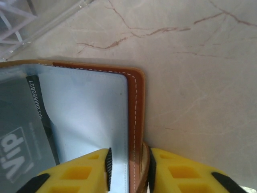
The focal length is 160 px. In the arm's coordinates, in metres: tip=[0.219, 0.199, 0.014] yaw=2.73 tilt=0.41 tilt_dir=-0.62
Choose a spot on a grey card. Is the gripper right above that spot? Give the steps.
Grey card: at (20, 121)
Going straight down, the gripper lands at: (131, 152)
Error right in the image ≈ -0.069 m
Error up in the image ≈ 0.017 m
Image right, in the arm's axes = (cos(yaw), sin(yaw)) = (cos(2.73), sin(2.73)) = (-0.916, 0.400)
Image up, in the arm's axes = (-sin(yaw), cos(yaw)) = (-0.400, -0.916)
Move = error right · image right + error up · image up = -0.069 · (-0.916, 0.400) + 0.017 · (-0.400, -0.916) = (0.056, -0.043) m
New position = tip + move = (0.219, 0.199) + (0.056, -0.043) = (0.275, 0.156) m
Distance to move = √(0.056² + (-0.043)²) = 0.071 m
Lined up (within 0.02 m)? 0.071 ≥ 0.02, so no
